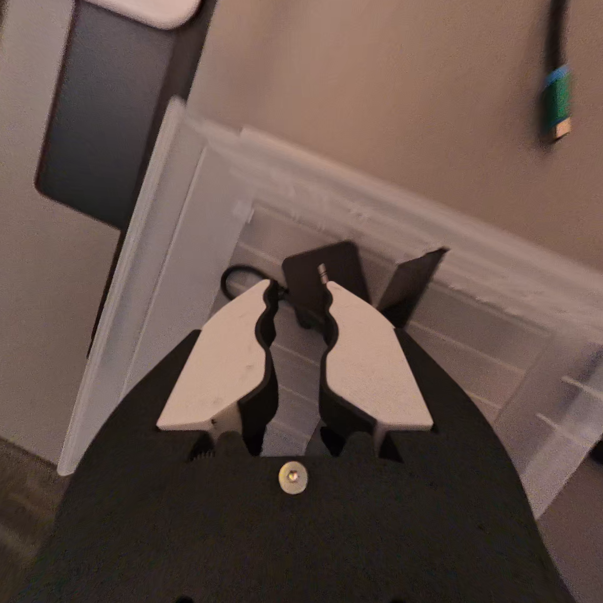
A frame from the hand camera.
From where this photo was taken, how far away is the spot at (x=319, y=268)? Around 0.197m
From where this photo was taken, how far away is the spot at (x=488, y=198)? Around 0.192m
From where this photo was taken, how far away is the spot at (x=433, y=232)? Around 0.121m
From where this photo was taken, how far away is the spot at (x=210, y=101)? Around 0.207m
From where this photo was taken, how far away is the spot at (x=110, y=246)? Around 0.234m
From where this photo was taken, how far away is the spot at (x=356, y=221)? Around 0.170m
